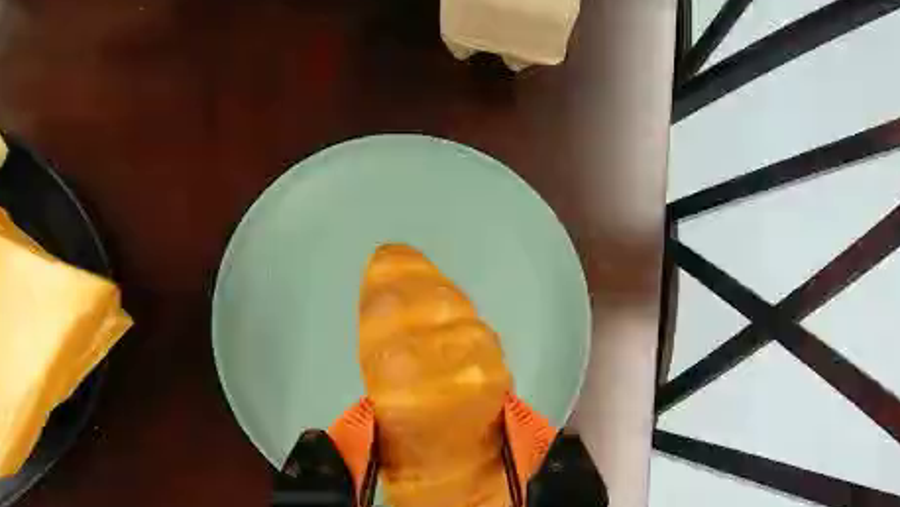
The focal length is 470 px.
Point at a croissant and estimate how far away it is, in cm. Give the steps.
Pixel: (433, 364)
Edges: (377, 430), (501, 408)
Span in pixels = √((501 − 377)² + (430 − 408)²) = 126 px
Real span ≈ 4.5 cm
Depth = focal length × real span / span in pixels = 470 × 4.5 / 126 = 16.8 cm
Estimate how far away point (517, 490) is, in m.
0.152
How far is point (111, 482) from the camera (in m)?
0.278
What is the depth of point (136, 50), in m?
0.301
